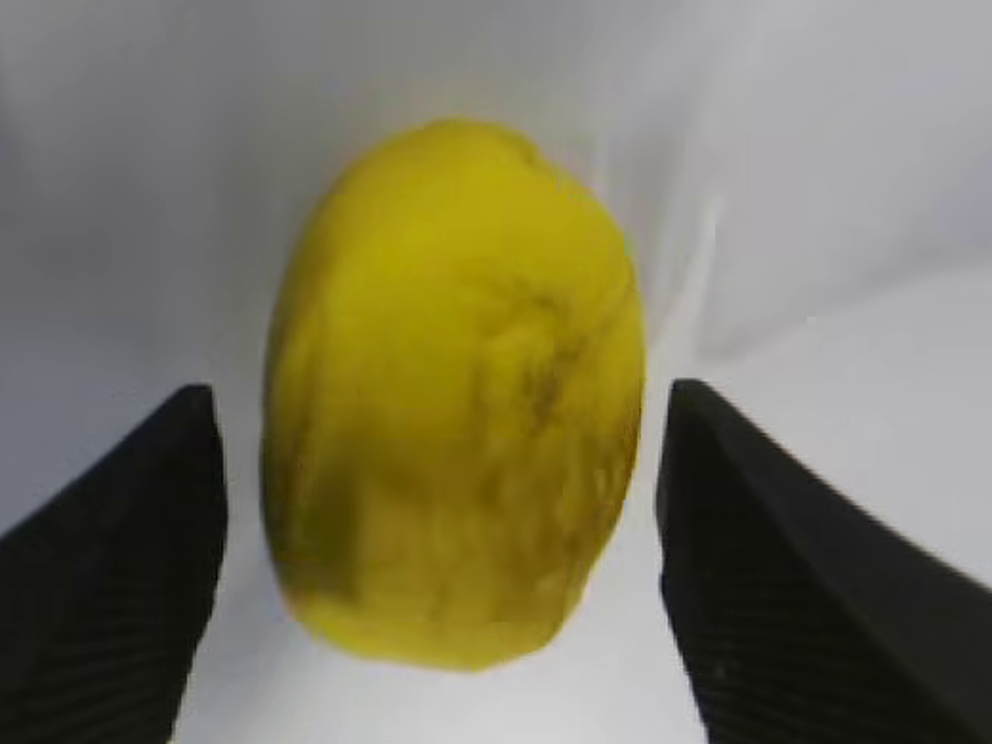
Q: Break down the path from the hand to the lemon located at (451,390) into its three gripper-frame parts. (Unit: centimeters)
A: Your fingertips get to the lemon located at (451,390) if you move the hand 0.1cm right, 1.9cm up and 1.6cm back.
